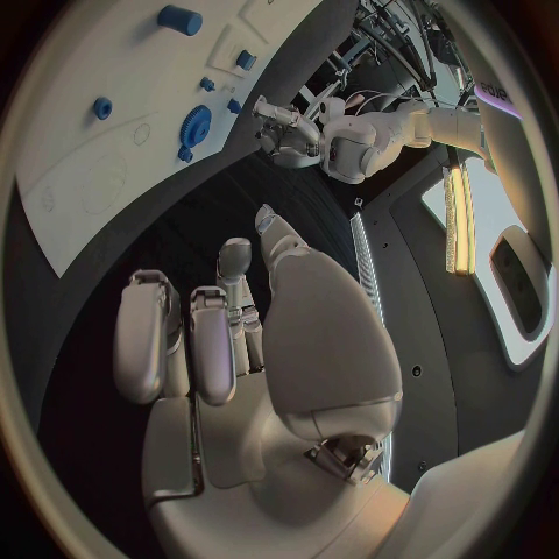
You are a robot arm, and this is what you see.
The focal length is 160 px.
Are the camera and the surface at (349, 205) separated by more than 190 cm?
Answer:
yes
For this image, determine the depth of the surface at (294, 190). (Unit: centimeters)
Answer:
166.3
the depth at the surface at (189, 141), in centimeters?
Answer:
18.8
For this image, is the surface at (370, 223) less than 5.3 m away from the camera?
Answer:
yes
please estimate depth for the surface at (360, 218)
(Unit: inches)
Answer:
103.3
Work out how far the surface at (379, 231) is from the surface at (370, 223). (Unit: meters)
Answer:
0.292
